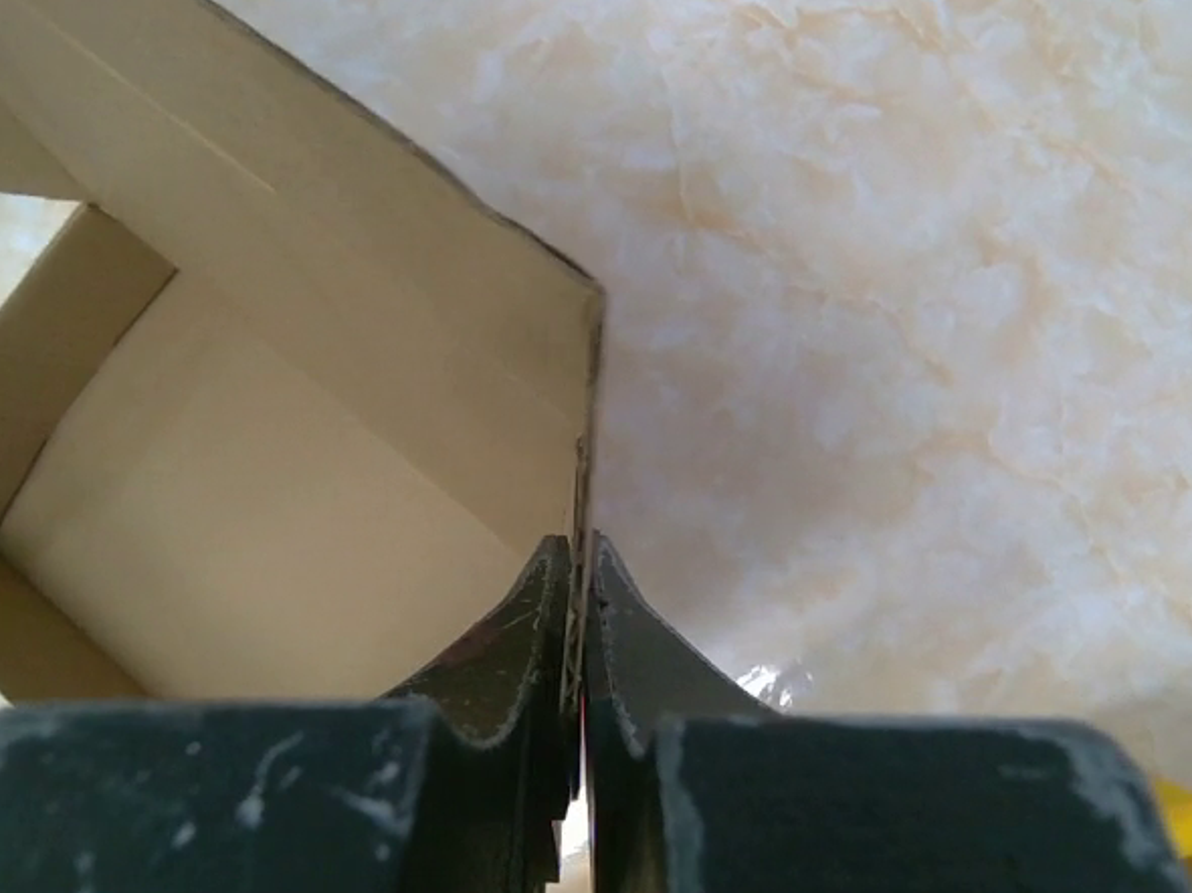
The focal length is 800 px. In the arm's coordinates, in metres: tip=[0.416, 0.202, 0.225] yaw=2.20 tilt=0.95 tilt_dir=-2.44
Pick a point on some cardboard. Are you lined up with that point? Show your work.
Cardboard: pixel (312, 463)
Where the gripper would land if lowered straight down: (631, 524)
Gap right in the image ≈ -0.153 m
Gap up in the image ≈ 0.027 m
Image right, in the arm's axes = (cos(yaw), sin(yaw)) = (cos(2.20), sin(2.20)) = (-0.589, 0.808)
Image up, in the arm's axes = (-sin(yaw), cos(yaw)) = (-0.808, -0.589)
Move = gap right × image right + gap up × image up = -0.153 × (-0.589, 0.808) + 0.027 × (-0.808, -0.589) = (0.068, -0.140) m
Goal = tip + move = (0.416, 0.202) + (0.068, -0.140) = (0.484, 0.062) m
Distance to move = √(0.068² + (-0.140)²) = 0.156 m
Lined up (within 0.02 m)? 0.156 ≥ 0.02, so no
